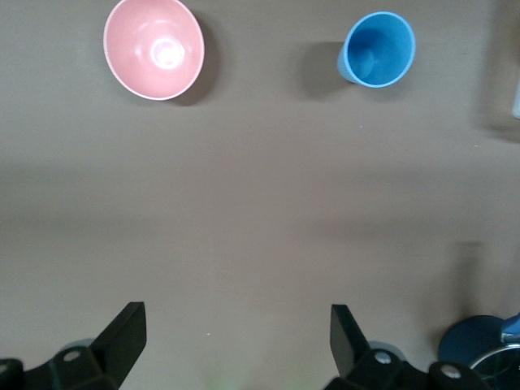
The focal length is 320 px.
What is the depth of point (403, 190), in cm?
52.2
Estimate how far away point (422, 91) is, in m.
0.479
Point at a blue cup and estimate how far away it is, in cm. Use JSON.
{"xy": [378, 50], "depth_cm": 44.4}
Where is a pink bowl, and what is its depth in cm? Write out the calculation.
Location: (152, 36)
Edge pixels: (104, 49), (203, 49)
Span in the image = 203 − 104 = 99 px
Actual span ≈ 13.4 cm
Depth = focal length × actual span / span in the image = 320 × 13.4 / 99 = 43.3 cm
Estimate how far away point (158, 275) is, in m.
0.575
